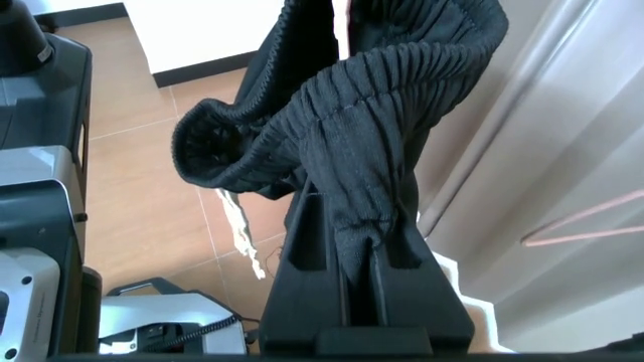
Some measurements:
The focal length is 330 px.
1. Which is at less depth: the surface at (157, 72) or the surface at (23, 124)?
the surface at (23, 124)
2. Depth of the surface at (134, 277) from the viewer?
about 1.24m
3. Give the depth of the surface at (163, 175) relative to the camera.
about 1.53m
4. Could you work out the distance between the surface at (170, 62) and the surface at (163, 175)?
about 0.75m
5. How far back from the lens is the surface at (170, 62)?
about 1.87m
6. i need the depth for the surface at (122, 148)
about 1.62m
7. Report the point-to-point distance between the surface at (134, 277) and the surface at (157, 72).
about 1.20m
